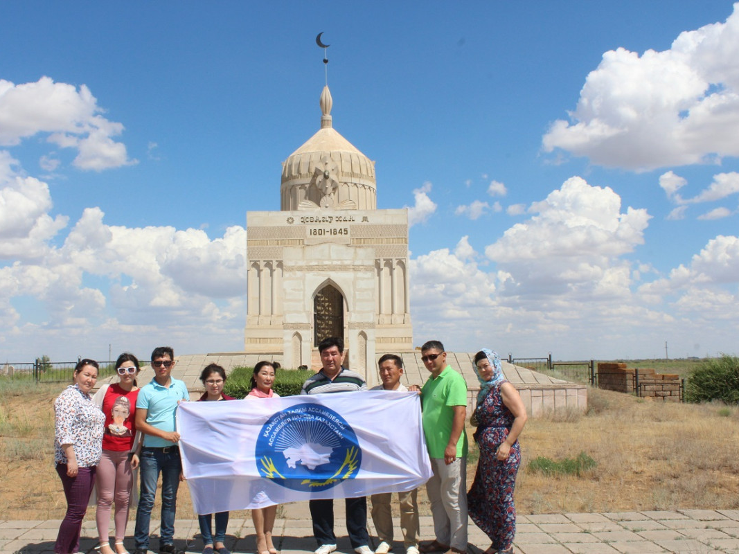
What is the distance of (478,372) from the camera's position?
5.95 metres

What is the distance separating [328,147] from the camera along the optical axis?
34052 mm

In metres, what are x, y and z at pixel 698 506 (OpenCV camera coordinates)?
(3.79, 2.65, 8.03)

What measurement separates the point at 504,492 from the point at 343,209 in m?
22.6

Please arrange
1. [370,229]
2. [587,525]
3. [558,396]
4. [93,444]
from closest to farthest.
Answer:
[93,444] → [587,525] → [558,396] → [370,229]

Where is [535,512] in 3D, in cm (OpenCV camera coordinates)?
(194, 275, 808)

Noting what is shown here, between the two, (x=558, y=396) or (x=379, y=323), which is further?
(x=379, y=323)

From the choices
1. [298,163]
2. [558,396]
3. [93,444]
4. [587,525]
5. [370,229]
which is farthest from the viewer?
[298,163]

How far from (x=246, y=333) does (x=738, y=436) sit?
1812 cm

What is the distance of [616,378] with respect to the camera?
976 inches

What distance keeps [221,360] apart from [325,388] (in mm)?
16969

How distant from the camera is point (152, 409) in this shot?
19.2ft

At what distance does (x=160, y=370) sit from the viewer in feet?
19.3

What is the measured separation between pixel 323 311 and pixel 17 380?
1191 centimetres

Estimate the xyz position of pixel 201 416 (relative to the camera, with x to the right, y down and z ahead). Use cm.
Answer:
(-150, 124, 607)

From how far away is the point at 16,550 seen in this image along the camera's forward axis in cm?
591

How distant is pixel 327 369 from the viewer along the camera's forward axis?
20.4 feet

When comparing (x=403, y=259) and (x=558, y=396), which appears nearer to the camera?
(x=558, y=396)

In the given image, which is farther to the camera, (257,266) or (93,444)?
(257,266)

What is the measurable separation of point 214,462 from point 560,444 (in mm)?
8542

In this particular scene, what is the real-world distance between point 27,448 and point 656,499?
10.3 m

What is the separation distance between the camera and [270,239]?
91.3 feet

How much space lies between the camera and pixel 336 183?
27490 mm
